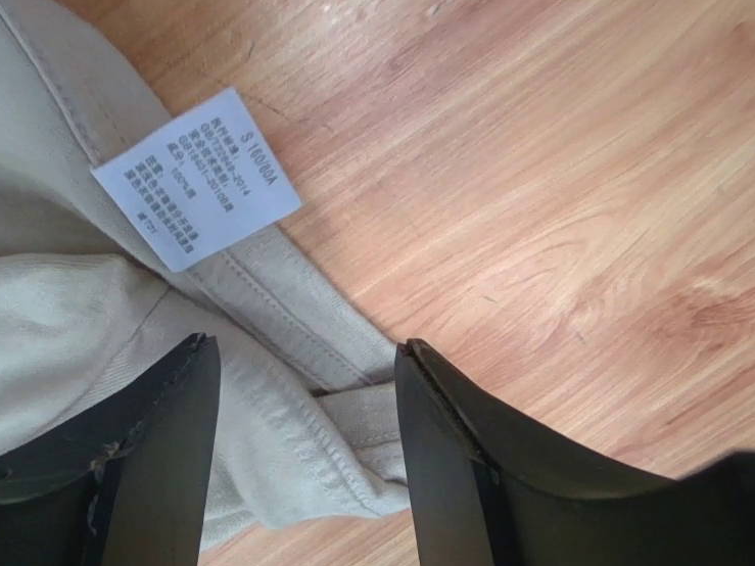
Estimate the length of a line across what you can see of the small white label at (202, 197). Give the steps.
Actual size ≈ 3.0 cm
Edges: (161, 128), (231, 245)
Apparent size = √((231 - 161)² + (245 - 128)²) = 136 px
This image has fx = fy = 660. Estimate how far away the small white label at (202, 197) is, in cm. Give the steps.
Depth = focal length × actual size / apparent size = 660 × 3.0 / 136 = 14.6 cm
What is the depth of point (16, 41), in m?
0.13
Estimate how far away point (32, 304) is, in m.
0.16
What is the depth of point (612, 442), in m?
0.24
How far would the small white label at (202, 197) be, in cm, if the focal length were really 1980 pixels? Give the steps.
Depth = focal length × actual size / apparent size = 1980 × 3.0 / 136 = 43.7 cm
